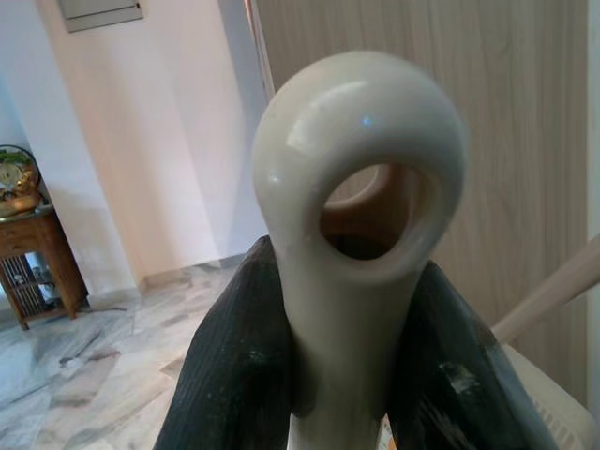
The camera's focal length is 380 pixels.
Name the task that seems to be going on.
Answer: Gripping a long-handled item by its end
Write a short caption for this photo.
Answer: Gripper holding a cream handle indoors
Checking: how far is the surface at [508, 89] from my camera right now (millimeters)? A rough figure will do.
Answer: approx. 549 mm
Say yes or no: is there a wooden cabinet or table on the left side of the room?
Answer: Yes
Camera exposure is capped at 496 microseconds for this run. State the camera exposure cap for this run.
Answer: 496 microseconds
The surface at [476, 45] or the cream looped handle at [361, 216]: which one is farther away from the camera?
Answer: the surface at [476, 45]
